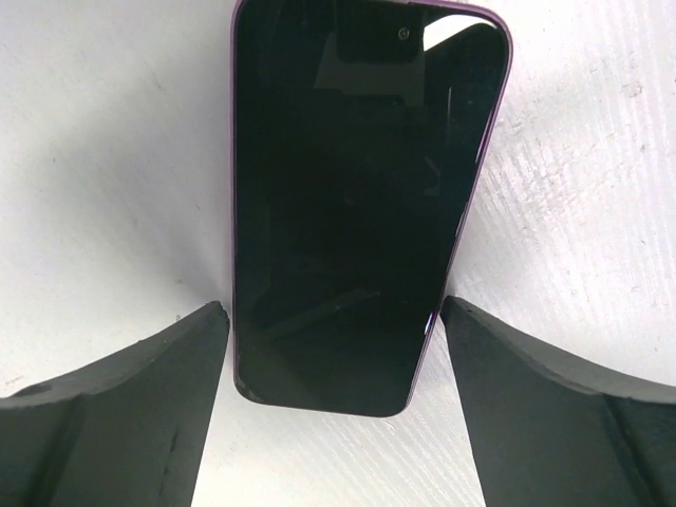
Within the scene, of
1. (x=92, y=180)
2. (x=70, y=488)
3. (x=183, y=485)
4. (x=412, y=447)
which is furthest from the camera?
(x=412, y=447)

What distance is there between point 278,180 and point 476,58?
0.064m

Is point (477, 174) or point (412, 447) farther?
point (412, 447)

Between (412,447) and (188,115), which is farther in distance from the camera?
(412,447)

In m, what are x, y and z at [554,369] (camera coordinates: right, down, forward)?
(0.043, 0.022, 0.082)

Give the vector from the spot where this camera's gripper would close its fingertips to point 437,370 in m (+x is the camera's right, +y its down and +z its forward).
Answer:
(0.041, 0.027, 0.017)

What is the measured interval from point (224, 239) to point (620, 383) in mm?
116

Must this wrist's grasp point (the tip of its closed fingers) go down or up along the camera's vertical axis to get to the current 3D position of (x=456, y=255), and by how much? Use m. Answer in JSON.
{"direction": "up", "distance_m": 0.019}

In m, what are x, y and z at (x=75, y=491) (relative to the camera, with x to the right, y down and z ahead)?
(-0.044, 0.038, 0.068)

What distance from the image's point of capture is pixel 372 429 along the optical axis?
184mm

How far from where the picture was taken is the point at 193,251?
5.65 inches

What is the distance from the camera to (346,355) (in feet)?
0.516

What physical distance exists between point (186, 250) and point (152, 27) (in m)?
0.068

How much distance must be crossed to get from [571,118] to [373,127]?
0.190 ft

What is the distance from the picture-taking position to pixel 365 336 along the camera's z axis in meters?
0.153

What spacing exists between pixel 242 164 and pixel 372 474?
0.161 meters

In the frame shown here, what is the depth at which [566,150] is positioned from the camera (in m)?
0.123

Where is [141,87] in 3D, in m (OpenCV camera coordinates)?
(-0.057, -0.050, 0.118)

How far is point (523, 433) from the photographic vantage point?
0.087m

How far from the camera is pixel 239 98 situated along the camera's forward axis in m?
0.114

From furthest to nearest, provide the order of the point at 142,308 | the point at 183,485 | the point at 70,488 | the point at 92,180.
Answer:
1. the point at 142,308
2. the point at 92,180
3. the point at 183,485
4. the point at 70,488

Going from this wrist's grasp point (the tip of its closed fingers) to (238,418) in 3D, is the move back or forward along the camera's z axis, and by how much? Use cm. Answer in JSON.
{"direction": "forward", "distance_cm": 3.5}

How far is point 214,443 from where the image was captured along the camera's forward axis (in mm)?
193

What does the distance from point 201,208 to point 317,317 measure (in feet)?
0.181

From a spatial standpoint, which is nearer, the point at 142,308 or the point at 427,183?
the point at 427,183

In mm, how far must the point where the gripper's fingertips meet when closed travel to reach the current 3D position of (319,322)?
8

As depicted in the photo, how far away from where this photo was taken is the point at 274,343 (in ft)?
0.514
